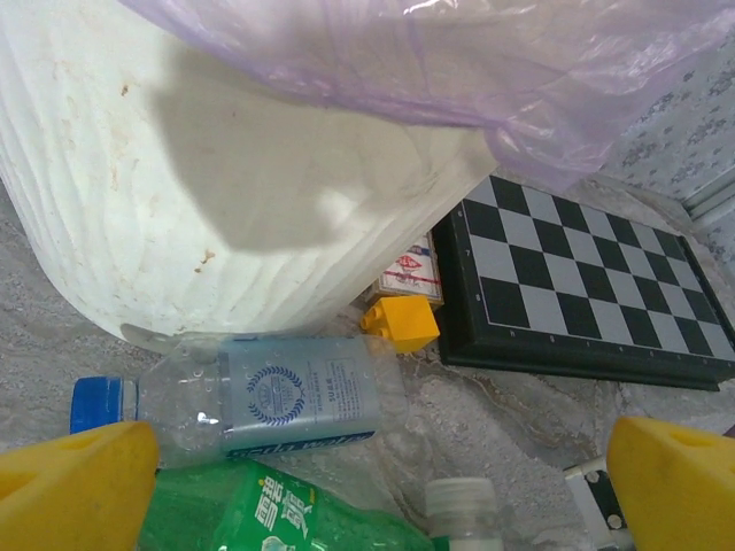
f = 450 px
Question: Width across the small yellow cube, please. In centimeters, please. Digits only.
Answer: 5

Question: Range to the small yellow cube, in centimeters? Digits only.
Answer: 30

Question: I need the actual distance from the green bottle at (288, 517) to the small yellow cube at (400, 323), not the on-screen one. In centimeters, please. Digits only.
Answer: 14

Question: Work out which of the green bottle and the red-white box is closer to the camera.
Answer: green bottle

